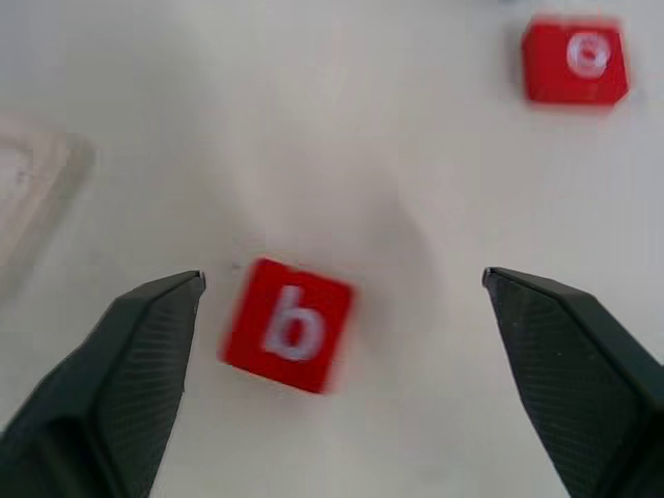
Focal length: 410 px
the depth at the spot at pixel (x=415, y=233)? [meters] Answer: 0.141 m
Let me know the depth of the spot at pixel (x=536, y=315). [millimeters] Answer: 79 mm
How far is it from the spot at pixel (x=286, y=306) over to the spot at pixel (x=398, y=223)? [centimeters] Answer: 5.0 cm
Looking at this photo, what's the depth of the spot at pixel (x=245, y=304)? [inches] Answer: 4.7 in
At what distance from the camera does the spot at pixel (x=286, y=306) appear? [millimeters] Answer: 118 mm
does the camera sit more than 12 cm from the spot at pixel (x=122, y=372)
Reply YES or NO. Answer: NO
